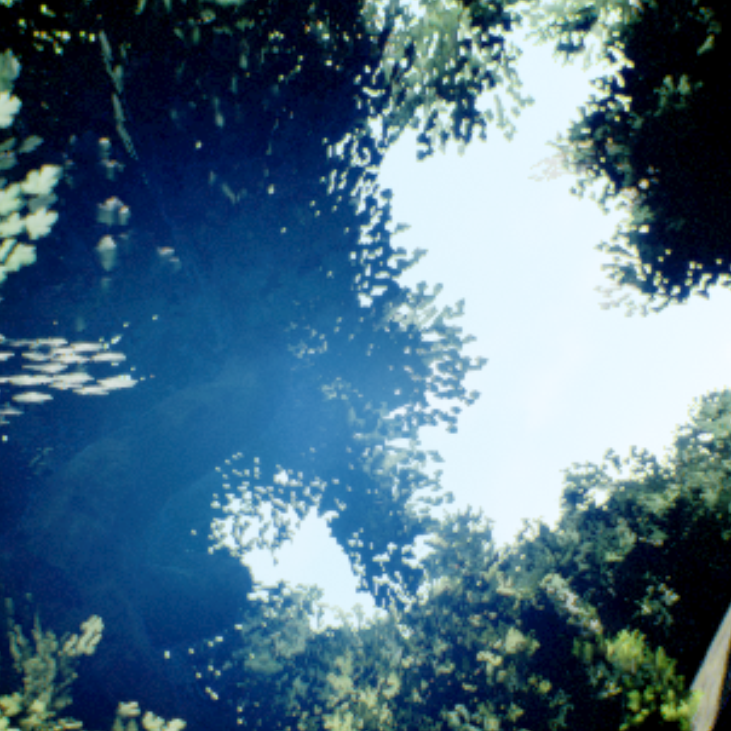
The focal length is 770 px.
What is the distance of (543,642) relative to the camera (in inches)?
1692

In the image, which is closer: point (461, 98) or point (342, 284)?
point (461, 98)

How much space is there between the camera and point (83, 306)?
12.2 metres

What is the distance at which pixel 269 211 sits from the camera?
16009 millimetres

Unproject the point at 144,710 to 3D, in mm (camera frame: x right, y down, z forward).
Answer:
(-3128, 4908, 10805)

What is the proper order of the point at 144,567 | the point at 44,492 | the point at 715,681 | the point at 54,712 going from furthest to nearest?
the point at 715,681, the point at 144,567, the point at 44,492, the point at 54,712

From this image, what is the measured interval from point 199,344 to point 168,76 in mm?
8487

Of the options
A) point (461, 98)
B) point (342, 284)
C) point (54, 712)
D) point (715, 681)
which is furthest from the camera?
point (715, 681)

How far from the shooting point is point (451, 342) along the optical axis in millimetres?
25095

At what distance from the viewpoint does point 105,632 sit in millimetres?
11742

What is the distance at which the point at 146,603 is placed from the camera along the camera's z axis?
48.3 feet

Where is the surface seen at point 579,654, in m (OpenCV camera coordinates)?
(11.58, 15.73, 40.83)

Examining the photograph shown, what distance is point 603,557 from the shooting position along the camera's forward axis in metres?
50.0

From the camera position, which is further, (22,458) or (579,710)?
(579,710)

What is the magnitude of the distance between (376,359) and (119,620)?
44.3 ft

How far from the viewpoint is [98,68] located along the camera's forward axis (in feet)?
53.0

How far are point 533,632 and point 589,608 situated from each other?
407 cm

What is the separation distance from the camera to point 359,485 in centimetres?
2500

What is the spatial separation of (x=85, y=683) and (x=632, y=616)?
134 feet

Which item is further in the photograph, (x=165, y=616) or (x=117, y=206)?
(x=165, y=616)

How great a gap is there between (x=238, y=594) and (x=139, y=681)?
6717mm

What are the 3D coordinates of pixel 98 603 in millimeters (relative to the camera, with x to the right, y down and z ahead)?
(-4214, 3797, 12156)

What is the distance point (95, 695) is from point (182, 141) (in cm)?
1119
